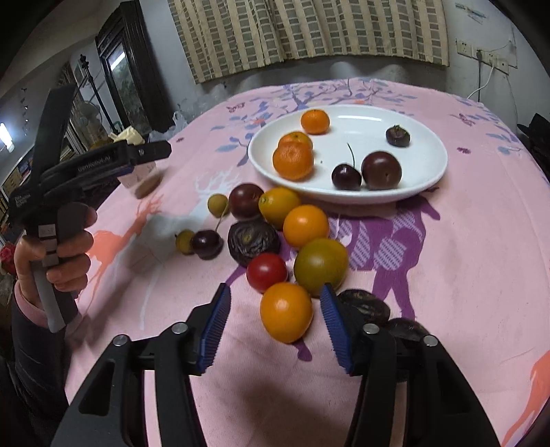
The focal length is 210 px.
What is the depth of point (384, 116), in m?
0.274
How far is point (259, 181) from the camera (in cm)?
25.5
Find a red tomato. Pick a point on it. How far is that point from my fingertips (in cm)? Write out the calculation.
Where the fingertips would meet: pixel (278, 292), depth ≈ 12.9 cm
Red tomato: pixel (266, 270), depth ≈ 14.7 cm
Ahead = object depth − fingertip depth = 14.7 − 12.9 = 1.8 cm
Right of the fingertips ≈ -0.8 cm
Down from the fingertips ≈ -1.1 cm
Total distance = √(ahead² + right² + down²) = √(1.8² + (-0.8)² + (-1.1)²) = 2.3 cm
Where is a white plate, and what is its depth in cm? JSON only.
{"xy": [361, 126], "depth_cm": 28.9}
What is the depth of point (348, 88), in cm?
45.2
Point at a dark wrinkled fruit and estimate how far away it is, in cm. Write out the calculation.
Position in the image: (251, 238)
Edge pixels: (228, 249), (275, 230)
Span in the image = √((275 − 228)² + (249 − 230)²) = 51 px
Actual span ≈ 4.3 cm
Depth = focal length × actual span / span in the image = 210 × 4.3 / 51 = 17.7 cm
